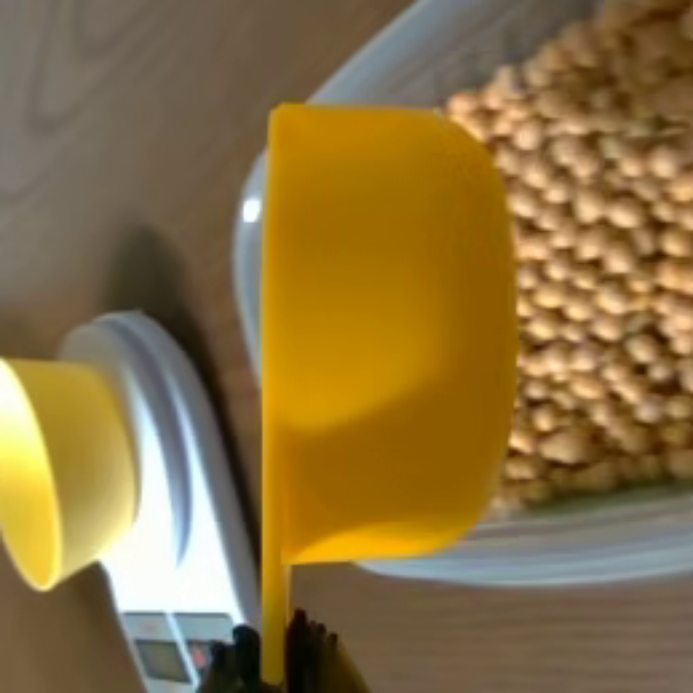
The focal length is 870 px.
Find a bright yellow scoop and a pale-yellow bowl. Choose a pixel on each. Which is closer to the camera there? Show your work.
Bright yellow scoop: pixel (389, 325), depth: about 9.4 cm
Pale-yellow bowl: pixel (52, 421), depth: about 39.5 cm
Comparison: 9.4 < 39.5
Answer: bright yellow scoop
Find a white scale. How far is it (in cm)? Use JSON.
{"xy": [183, 563], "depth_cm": 42.9}
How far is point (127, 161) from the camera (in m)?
0.461
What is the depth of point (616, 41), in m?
0.165
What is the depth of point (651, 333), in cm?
16.9
